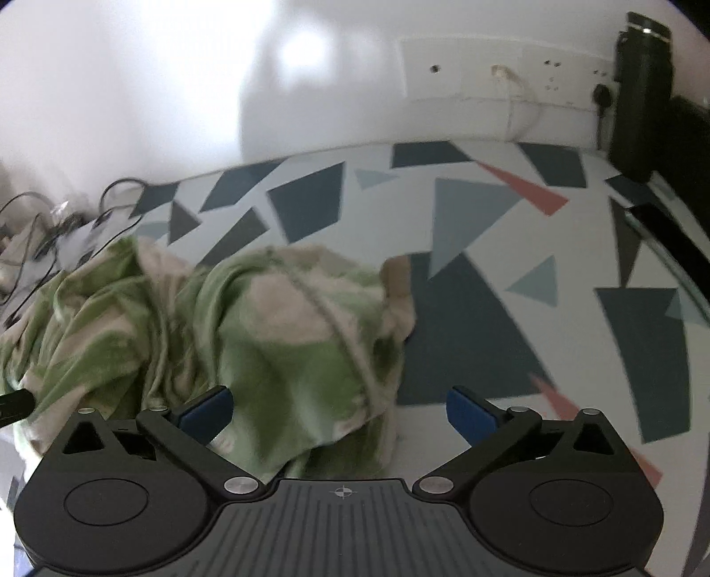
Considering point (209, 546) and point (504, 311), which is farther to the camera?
point (504, 311)

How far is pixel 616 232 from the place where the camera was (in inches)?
10.42

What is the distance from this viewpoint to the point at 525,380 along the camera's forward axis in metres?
0.201

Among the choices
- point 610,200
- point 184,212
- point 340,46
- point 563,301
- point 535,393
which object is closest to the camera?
point 535,393

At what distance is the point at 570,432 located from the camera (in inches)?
2.64

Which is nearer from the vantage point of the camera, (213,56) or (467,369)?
(467,369)

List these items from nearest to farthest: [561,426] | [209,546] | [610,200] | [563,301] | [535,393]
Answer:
[209,546], [561,426], [535,393], [563,301], [610,200]

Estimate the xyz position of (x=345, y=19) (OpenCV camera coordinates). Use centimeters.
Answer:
(0.2, -35.4, 31.3)

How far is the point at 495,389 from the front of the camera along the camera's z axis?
20.3cm

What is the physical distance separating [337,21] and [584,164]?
39.2 cm

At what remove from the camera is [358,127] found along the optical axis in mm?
437

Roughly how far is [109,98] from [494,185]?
62.5 cm

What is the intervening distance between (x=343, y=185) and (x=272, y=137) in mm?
167

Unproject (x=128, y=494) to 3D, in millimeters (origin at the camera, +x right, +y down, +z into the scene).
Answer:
(-42, 39, 45)

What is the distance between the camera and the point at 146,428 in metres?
0.071

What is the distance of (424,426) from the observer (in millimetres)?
199

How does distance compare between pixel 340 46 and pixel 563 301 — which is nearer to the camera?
pixel 563 301

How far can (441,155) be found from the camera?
0.406 meters

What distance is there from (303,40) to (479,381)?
1.462ft

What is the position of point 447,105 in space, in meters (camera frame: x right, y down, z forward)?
(0.146, -0.265, 0.392)

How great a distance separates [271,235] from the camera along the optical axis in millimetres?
360

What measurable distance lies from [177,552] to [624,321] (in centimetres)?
31.7

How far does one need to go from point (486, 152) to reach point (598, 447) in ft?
1.416
